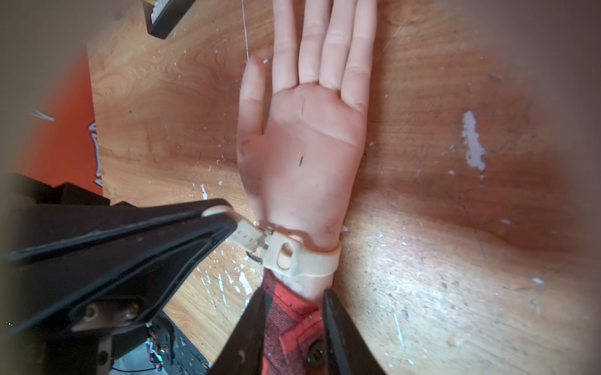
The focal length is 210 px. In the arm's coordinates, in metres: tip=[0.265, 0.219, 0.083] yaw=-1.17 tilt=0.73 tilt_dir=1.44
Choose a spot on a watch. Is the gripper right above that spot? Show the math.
Watch: at (302, 259)
Going straight down, the gripper lands at: (334, 268)
Offset right in the picture ~ -0.012 m
Offset up in the picture ~ 0.008 m
Picture right, in the arm's axes = (cos(yaw), sin(yaw)) = (cos(-1.17), sin(-1.17)) = (0.390, -0.921)
Picture up, in the arm's axes = (-sin(yaw), cos(yaw)) = (0.921, 0.390)
Move = offset right * picture right + offset up * picture up = -0.012 * (0.390, -0.921) + 0.008 * (0.921, 0.390) = (0.003, 0.014) m
New position = tip + move = (0.265, 0.219) + (0.003, 0.014) = (0.268, 0.233) m
Distance to move = sqrt(0.003**2 + 0.014**2) = 0.014 m
Lined up (within 0.02 m)? 0.014 < 0.02, so yes
